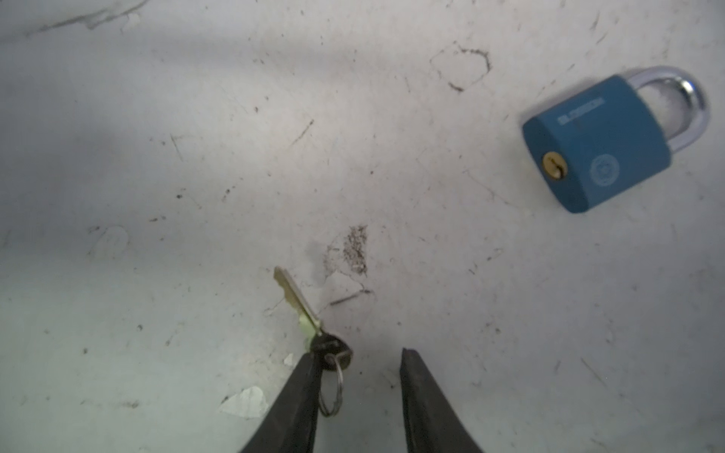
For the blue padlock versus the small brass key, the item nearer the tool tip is the small brass key.
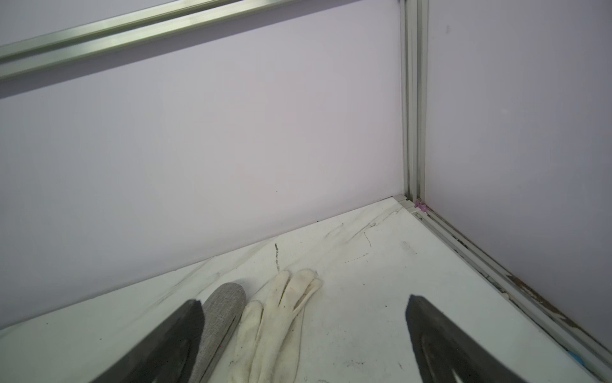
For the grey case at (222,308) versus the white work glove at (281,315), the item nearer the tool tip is the white work glove.
